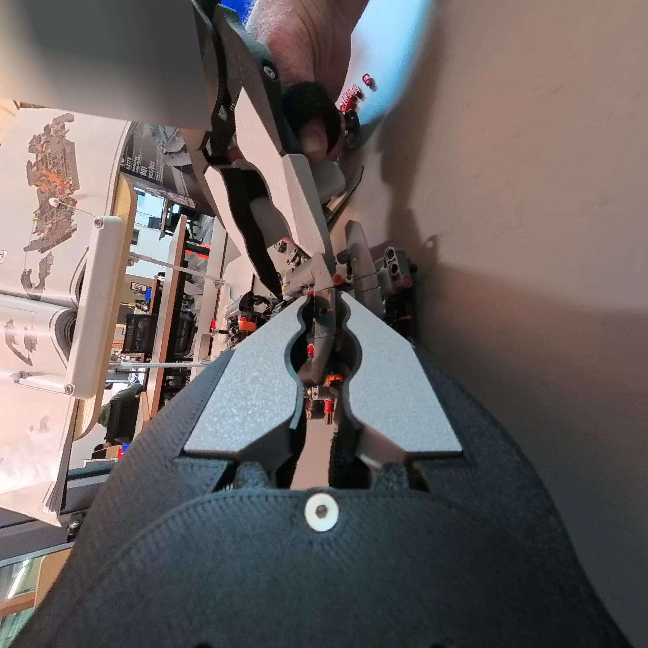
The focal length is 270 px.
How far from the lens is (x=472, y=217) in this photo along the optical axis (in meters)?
0.133

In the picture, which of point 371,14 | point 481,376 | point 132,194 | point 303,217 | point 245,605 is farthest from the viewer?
point 132,194

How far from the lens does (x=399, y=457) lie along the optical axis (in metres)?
0.063

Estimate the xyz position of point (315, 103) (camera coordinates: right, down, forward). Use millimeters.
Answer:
(-5, -123, 152)

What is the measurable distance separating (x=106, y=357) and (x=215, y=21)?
340mm

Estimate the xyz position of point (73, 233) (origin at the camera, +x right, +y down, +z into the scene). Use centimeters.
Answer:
(-29.6, -10.7, 32.1)

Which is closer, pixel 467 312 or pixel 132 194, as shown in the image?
pixel 467 312

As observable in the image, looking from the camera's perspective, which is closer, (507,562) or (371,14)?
(507,562)

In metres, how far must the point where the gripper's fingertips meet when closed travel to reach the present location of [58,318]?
0.316

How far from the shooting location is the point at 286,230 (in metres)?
0.212

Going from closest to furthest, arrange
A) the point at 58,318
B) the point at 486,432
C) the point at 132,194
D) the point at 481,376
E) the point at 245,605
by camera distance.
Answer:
1. the point at 245,605
2. the point at 486,432
3. the point at 481,376
4. the point at 58,318
5. the point at 132,194

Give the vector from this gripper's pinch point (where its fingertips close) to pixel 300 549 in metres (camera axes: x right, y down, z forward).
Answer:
(-0.004, 0.053, -0.107)

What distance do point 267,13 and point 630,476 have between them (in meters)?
0.276

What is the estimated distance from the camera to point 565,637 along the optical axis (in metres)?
0.037

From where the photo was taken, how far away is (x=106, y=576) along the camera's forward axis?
0.042 metres

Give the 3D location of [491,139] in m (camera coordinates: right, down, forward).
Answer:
(0.080, -0.088, 0.131)

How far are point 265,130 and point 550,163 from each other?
128 mm

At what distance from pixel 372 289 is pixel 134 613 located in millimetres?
130

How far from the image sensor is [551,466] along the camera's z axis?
9.6 cm

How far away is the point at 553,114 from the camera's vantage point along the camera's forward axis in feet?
0.363

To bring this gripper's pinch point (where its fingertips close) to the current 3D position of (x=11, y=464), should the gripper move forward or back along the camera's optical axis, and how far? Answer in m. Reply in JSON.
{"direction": "forward", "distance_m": 0.170}

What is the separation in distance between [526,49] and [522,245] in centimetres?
9.3

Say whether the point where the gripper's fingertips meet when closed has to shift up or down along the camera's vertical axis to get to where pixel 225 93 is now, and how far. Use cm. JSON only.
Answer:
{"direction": "up", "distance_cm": 11.4}

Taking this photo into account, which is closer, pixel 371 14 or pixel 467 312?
pixel 467 312

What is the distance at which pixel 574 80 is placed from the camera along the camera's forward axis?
0.106m

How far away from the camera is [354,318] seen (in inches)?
4.37

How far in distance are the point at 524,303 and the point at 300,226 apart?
0.364ft
